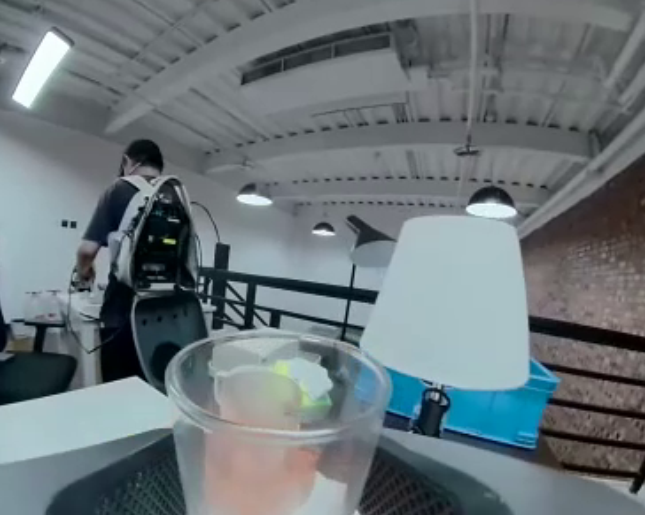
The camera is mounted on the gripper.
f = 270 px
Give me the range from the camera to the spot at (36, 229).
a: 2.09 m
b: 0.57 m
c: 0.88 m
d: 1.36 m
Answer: a
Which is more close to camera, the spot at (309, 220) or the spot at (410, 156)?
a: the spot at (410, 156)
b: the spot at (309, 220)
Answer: a
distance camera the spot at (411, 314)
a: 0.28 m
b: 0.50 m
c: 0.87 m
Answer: a
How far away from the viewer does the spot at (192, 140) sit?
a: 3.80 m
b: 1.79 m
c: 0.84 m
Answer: a
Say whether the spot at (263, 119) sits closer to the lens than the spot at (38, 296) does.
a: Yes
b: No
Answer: b
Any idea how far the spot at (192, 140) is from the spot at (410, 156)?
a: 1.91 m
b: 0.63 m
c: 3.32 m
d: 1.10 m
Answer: c
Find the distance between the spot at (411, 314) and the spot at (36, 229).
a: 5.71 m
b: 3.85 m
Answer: b
